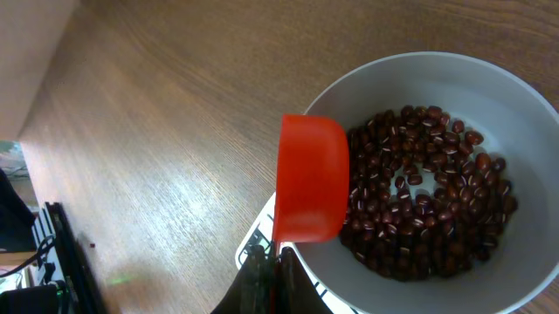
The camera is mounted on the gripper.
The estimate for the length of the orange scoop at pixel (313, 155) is 5.1 cm.
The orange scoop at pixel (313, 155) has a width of 2.7 cm.
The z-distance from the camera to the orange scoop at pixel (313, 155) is 10.9 cm.
